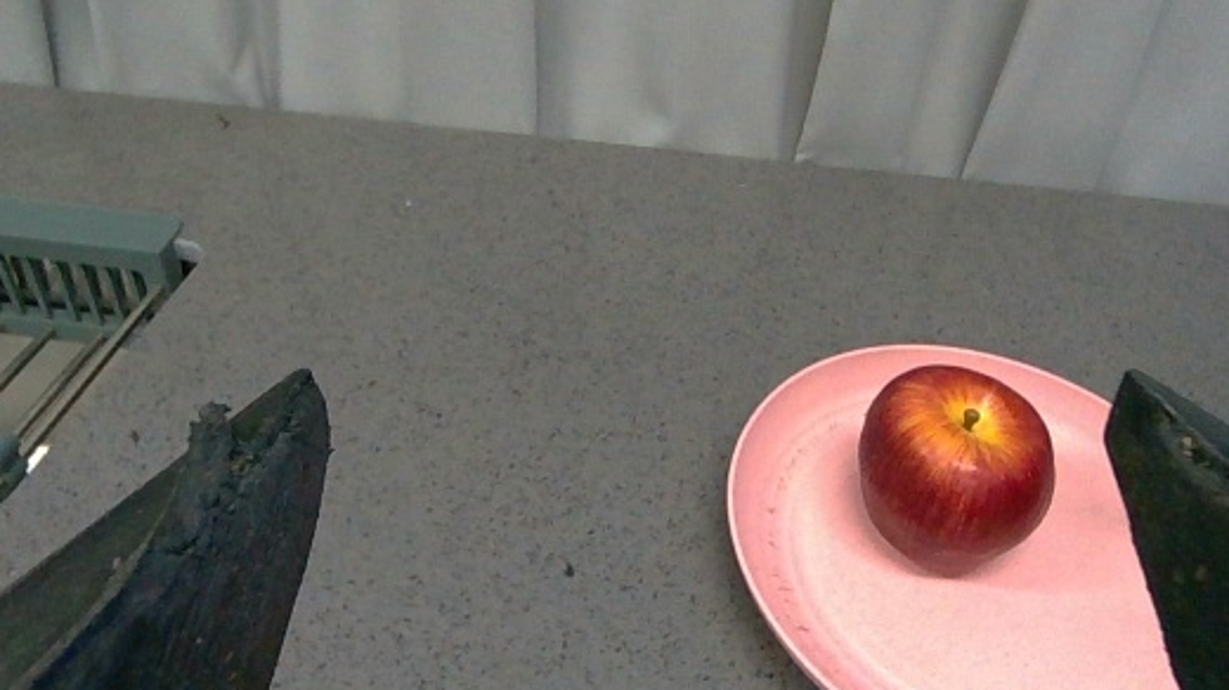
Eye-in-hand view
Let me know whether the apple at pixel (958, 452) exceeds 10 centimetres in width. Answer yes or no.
No.
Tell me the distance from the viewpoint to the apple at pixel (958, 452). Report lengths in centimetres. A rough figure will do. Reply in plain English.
Looking through the camera, the apple at pixel (958, 452) is about 37 centimetres away.
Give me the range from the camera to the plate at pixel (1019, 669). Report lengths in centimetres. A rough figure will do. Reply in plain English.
The range from the camera to the plate at pixel (1019, 669) is 37 centimetres.
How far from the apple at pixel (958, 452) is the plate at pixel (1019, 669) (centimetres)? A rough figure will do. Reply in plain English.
Going straight from the plate at pixel (1019, 669) to the apple at pixel (958, 452) covers 9 centimetres.
